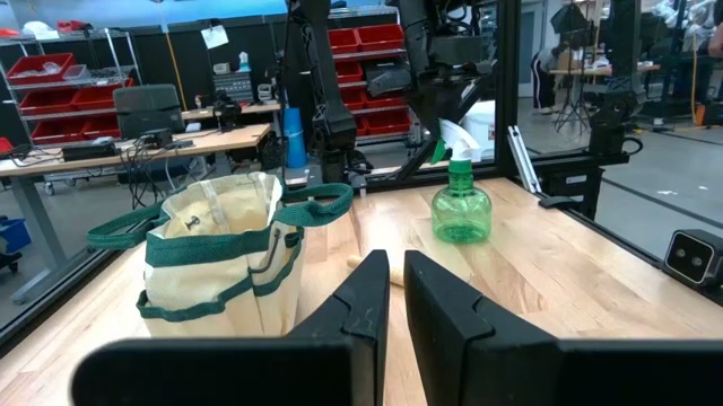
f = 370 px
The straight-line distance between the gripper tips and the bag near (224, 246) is 18.3 cm.
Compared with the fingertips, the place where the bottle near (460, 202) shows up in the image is higher.
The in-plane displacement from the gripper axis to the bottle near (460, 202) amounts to 12.0 cm right and 11.0 cm down.
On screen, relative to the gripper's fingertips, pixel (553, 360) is lower.
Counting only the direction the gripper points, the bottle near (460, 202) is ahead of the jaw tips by 37.7 cm.
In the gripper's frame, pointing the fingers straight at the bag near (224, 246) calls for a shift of 10.9 cm left and 5.9 cm down.
